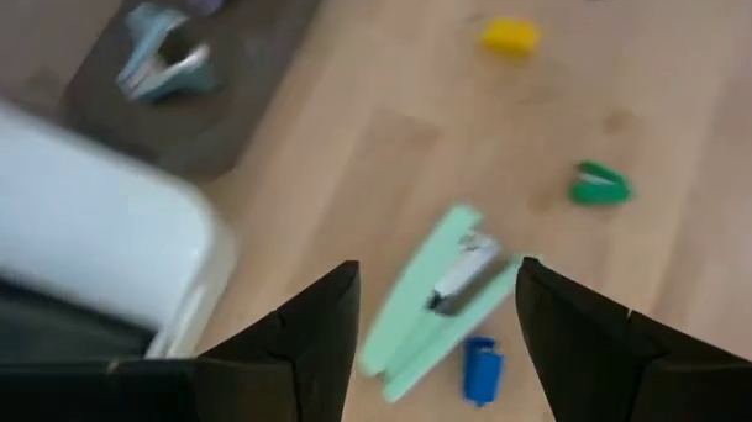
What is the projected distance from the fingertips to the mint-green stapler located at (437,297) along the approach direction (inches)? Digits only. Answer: 4.2
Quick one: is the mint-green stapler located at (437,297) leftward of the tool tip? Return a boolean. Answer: false
